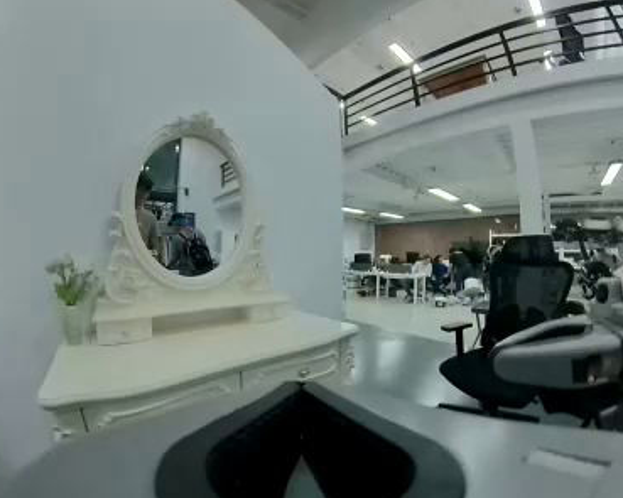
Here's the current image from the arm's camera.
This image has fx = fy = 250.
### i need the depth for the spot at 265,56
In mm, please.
Approximately 1248mm

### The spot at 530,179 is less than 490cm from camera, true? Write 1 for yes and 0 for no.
1

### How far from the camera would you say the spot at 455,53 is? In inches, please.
Approximately 111.5in

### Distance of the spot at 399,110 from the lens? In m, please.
Approximately 3.419m

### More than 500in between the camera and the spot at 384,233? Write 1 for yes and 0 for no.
0

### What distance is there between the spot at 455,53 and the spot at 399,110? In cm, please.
Approximately 117.4cm

